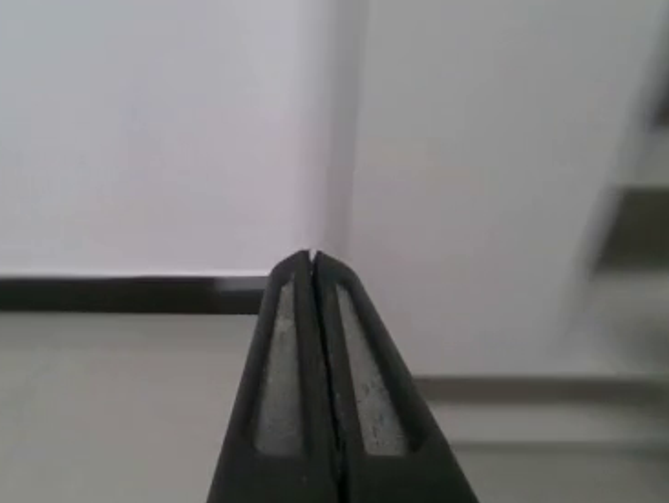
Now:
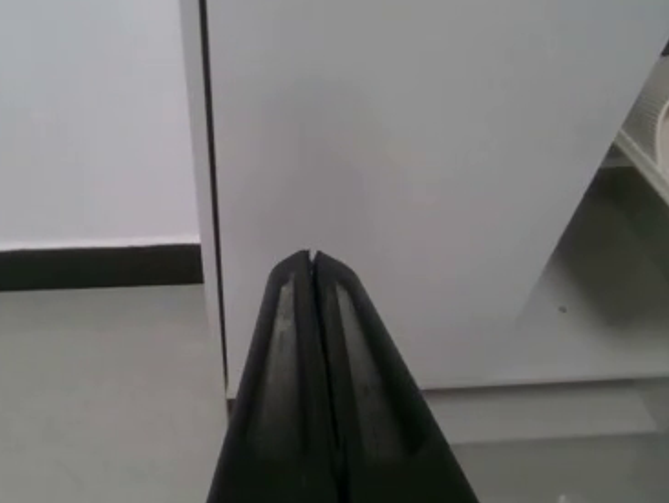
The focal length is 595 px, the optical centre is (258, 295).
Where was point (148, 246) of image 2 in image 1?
[257, 276]
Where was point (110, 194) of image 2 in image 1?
[232, 231]
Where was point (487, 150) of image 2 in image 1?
[534, 163]
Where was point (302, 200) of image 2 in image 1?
[406, 197]
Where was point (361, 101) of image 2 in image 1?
[450, 126]
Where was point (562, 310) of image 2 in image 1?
[602, 323]
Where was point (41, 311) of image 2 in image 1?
[165, 328]
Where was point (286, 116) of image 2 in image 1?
[401, 135]
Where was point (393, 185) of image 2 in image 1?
[470, 188]
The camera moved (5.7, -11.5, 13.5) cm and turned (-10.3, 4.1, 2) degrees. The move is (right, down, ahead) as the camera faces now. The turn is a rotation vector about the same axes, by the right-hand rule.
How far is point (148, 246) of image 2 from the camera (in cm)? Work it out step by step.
Same point in image 1: (257, 276)
Lens distortion: small
With the camera's turn undone = (257, 276) rotated by (10.3, -4.1, -2) degrees = (211, 168)
Shift in y = 168 - 246 = -78 px
Pixels from centre = 168 - 295 = -127 px
Depth = (focal length × move down - pixels from centre × move ahead) / shift = (595 × (-11.5) - (-127) × 13.5) / (-78) = (-6842.5 - (-1714.5)) / (-78) = -5128 / (-78) = 65.7 cm
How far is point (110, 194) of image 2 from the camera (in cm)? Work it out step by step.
Same point in image 1: (232, 231)
Lens distortion: small
With the camera's turn undone = (232, 231) rotated by (10.3, -4.1, -2) degrees = (183, 120)
Shift in y = 120 - 194 = -74 px
Pixels from centre = 120 - 295 = -175 px
Depth = (focal length × move down - pixels from centre × move ahead) / shift = (595 × (-11.5) - (-175) × 13.5) / (-74) = (-6842.5 - (-2362.5)) / (-74) = -4480 / (-74) = 60.5 cm
